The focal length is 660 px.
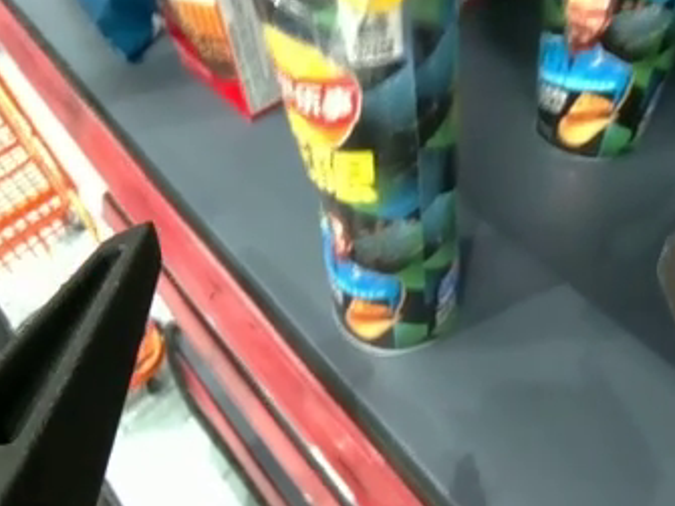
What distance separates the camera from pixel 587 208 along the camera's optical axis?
1.222 feet

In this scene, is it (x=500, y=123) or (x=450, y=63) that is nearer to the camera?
(x=450, y=63)

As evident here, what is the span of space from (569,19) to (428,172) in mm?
161

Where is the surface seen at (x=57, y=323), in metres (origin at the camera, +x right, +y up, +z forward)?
(-0.039, -0.010, 0.095)

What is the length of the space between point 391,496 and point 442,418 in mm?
43

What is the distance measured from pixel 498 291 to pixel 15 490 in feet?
0.995

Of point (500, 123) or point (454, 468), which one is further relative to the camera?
point (500, 123)

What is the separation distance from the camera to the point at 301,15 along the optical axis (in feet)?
0.617

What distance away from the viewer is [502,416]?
0.311 m

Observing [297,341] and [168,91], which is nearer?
[297,341]

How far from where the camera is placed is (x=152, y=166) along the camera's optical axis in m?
0.444

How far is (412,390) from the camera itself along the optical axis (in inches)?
12.76

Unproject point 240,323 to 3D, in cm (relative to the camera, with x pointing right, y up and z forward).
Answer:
(-5.6, -4.0, 38.7)

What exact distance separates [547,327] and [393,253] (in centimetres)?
11.4

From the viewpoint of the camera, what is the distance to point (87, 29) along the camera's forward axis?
553 millimetres

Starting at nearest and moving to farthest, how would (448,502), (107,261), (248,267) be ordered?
(107,261)
(448,502)
(248,267)

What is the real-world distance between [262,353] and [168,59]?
0.261 m

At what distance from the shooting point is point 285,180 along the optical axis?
418 mm

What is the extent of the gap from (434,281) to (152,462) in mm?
1118

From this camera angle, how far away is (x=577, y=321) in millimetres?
334

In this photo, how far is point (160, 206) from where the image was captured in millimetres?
432

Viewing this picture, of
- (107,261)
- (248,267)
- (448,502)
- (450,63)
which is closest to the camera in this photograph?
(107,261)

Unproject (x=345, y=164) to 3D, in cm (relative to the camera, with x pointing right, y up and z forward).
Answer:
(0.3, 3.1, 23.1)
